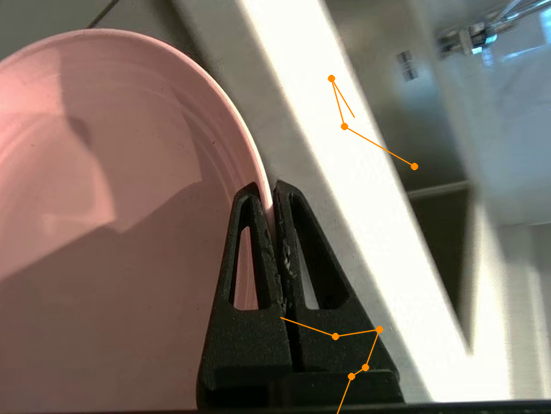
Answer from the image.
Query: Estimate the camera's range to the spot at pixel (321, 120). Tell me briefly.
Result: Somewhere near 26.4 cm.
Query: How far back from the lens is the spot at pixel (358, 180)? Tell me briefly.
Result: Roughly 28.4 cm from the viewpoint.
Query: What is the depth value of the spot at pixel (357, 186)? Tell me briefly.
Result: Depth: 28.0 cm.
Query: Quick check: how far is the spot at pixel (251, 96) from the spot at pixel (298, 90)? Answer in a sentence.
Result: I get 3.1 cm.
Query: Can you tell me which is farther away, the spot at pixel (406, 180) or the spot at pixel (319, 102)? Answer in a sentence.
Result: The spot at pixel (406, 180) is further.
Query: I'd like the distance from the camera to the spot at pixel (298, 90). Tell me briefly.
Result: 24.8 cm, roughly.
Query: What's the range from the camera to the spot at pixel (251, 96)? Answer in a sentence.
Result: That's 24.6 cm.
